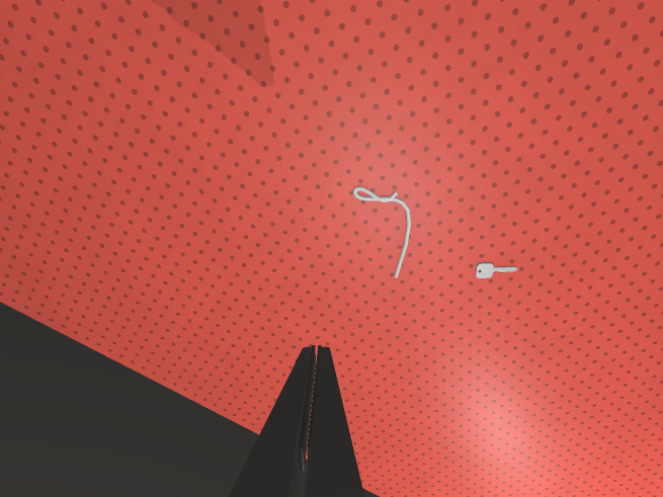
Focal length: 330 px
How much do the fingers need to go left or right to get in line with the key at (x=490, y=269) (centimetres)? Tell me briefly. Around 18.5 centimetres right.
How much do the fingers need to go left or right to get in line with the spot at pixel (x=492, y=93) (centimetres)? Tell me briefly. Around 15.5 centimetres right.
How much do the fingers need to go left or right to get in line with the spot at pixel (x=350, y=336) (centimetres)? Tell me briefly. Around 2.0 centimetres right.
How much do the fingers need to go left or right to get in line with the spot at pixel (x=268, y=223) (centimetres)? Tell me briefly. Around 7.7 centimetres left.
